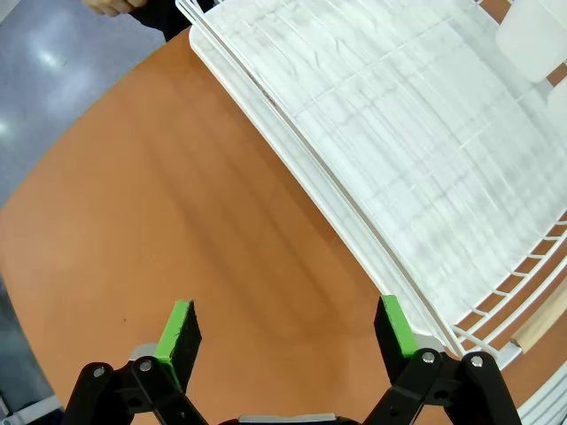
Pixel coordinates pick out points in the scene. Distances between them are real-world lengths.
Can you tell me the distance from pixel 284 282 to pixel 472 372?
0.225 meters

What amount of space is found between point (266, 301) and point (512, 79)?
0.383m

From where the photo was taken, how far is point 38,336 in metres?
0.339

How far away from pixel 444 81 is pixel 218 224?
0.290m

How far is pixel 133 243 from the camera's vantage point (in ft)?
1.085

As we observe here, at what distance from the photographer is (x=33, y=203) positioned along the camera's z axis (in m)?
0.361

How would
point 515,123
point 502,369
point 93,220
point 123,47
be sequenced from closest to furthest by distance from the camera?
point 502,369 < point 515,123 < point 93,220 < point 123,47

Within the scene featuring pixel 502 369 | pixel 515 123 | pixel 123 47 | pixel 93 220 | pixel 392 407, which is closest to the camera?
pixel 392 407

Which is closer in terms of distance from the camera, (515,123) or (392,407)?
(392,407)

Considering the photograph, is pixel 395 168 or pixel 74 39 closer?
pixel 395 168

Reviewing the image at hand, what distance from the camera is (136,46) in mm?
1189

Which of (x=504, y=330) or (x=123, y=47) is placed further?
(x=123, y=47)

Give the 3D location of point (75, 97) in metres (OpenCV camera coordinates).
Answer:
(-0.969, -0.558, 1.208)

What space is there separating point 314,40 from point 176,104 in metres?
0.174

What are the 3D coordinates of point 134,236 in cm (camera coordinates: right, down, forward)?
(-16.6, 2.2, 33.2)

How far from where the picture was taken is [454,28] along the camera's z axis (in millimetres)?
305

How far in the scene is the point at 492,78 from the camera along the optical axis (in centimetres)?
29.4

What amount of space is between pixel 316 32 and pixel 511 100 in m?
0.243

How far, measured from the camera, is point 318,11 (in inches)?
13.03

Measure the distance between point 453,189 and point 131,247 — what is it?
0.347 m

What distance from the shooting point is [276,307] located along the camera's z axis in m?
0.302

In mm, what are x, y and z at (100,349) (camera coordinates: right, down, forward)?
(-222, 160, 323)

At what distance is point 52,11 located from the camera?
1.350 m
